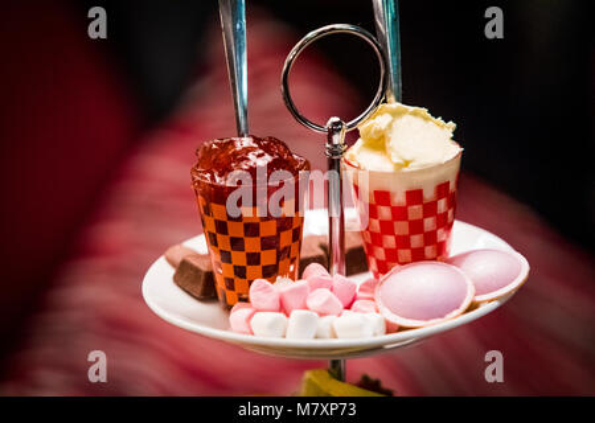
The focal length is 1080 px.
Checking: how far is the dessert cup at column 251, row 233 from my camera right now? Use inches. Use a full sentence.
The camera is separated from the dessert cup at column 251, row 233 by 17.9 in.
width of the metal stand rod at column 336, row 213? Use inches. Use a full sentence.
Width-wise, the metal stand rod at column 336, row 213 comes in at 0.3 in.
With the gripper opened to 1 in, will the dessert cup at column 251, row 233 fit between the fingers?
No.
